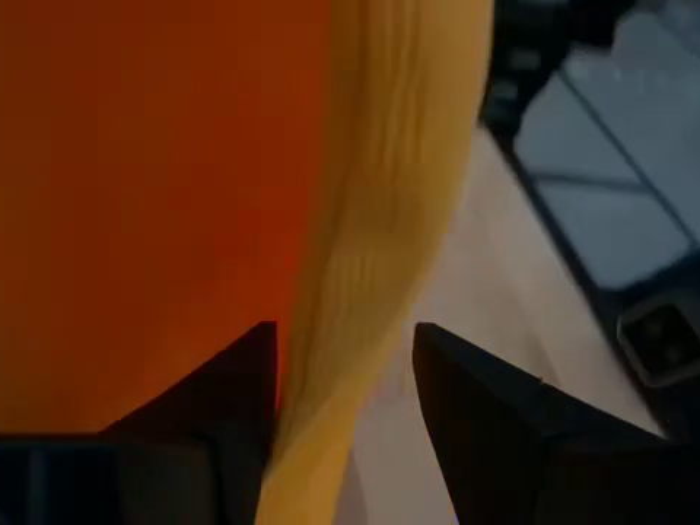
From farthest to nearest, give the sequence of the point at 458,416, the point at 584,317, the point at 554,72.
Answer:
the point at 554,72
the point at 584,317
the point at 458,416

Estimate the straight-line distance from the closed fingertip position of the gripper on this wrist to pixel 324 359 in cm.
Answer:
2.9

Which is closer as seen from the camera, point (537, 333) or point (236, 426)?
point (236, 426)

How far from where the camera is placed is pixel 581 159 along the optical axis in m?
2.218

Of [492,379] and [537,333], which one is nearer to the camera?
[492,379]

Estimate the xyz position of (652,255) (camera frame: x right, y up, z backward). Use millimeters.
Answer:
(1173, 25, -1931)

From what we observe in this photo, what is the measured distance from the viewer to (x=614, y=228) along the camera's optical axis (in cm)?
195.7

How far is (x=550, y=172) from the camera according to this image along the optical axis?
6.770ft

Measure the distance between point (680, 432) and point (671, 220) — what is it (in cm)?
220.5

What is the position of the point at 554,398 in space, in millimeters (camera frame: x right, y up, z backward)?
(30, -20, -72)

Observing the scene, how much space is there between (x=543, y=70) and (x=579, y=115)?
6.969 feet

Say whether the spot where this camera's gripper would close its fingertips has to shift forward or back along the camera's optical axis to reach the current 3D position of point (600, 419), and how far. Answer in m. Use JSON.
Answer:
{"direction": "back", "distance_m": 0.044}

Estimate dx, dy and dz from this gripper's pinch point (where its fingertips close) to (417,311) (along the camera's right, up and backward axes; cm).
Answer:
(3.8, -0.8, -17.1)

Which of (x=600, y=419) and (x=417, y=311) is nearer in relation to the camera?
(x=600, y=419)

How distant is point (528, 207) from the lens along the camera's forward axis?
1.257ft

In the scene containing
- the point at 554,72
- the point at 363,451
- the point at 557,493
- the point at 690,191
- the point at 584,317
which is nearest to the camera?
the point at 557,493

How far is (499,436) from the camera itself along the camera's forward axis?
2.79 inches

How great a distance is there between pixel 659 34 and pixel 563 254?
4.362m

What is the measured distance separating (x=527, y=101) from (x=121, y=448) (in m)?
0.725

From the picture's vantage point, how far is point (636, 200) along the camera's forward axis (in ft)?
7.054

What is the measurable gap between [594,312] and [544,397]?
0.968ft

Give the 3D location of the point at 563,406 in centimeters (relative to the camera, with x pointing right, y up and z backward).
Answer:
(3.0, -2.0, -6.9)

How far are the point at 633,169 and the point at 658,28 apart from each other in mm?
2284

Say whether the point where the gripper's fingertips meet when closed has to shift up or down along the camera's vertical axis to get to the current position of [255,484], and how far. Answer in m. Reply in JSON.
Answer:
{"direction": "down", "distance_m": 0.019}

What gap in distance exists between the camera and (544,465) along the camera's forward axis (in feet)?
0.200

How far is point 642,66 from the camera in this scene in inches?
126.61

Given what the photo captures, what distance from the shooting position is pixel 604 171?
221.7cm
